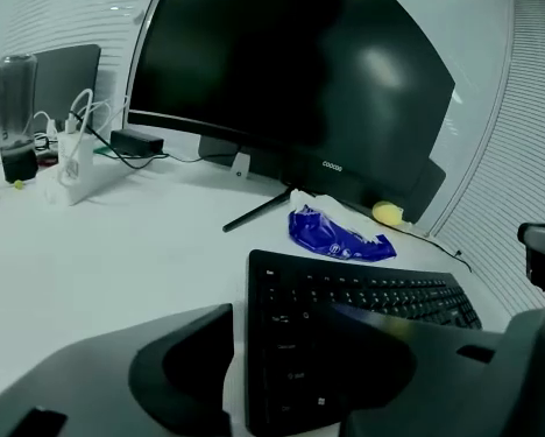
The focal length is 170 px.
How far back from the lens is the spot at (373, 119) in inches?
Approximately 10.3 inches
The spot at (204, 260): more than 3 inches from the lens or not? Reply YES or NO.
YES
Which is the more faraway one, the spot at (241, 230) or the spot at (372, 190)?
The spot at (372, 190)
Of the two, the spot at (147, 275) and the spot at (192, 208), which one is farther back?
The spot at (192, 208)
